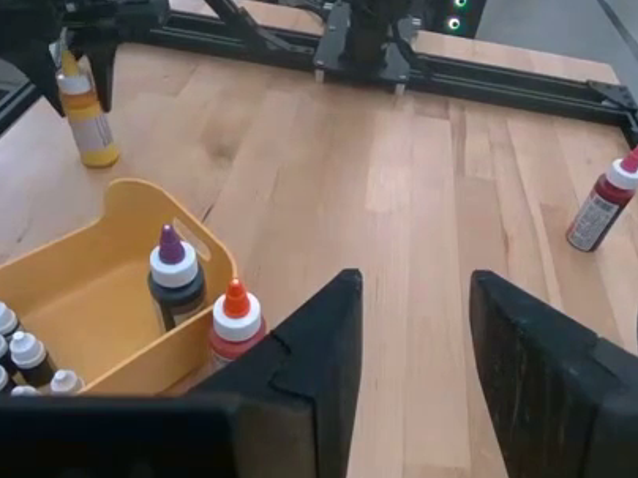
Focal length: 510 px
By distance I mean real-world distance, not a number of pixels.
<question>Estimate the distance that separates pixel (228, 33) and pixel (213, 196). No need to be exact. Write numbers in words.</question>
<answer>thirty-one centimetres</answer>
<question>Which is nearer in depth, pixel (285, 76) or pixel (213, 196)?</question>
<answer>pixel (213, 196)</answer>
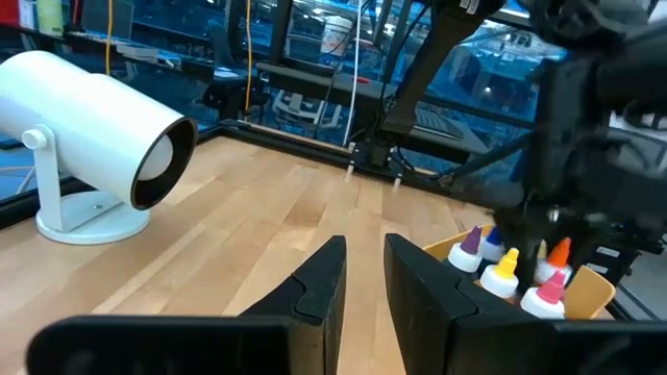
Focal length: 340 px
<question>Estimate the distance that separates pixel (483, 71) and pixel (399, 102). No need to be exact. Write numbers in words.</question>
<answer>two hundred seven centimetres</answer>
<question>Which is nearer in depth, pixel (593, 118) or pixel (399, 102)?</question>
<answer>pixel (593, 118)</answer>
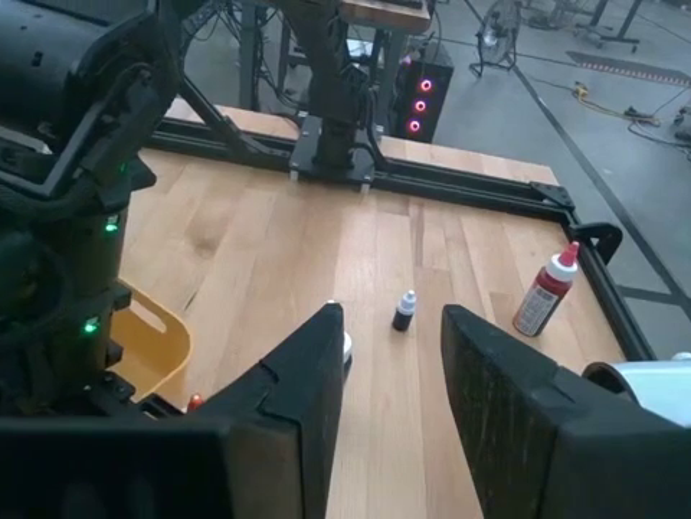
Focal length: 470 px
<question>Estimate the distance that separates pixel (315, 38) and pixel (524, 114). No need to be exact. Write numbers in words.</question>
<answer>three hundred fifty-four centimetres</answer>
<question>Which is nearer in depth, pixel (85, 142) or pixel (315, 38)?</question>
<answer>pixel (85, 142)</answer>
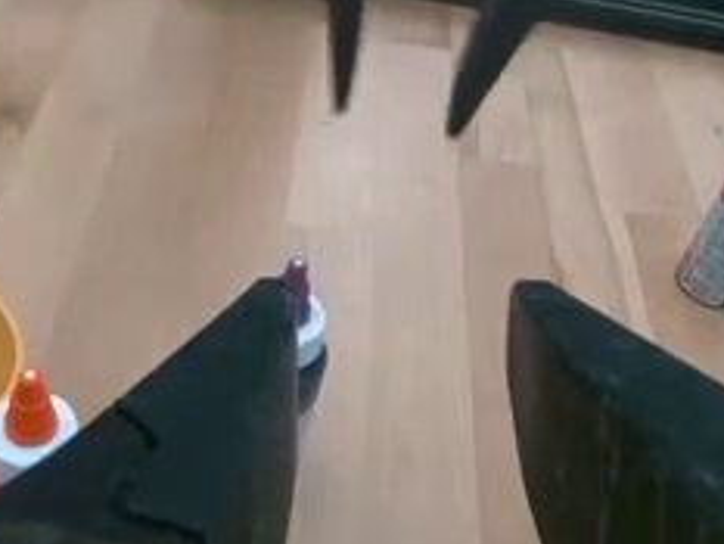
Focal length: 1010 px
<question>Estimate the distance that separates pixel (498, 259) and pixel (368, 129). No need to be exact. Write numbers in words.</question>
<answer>eleven centimetres</answer>
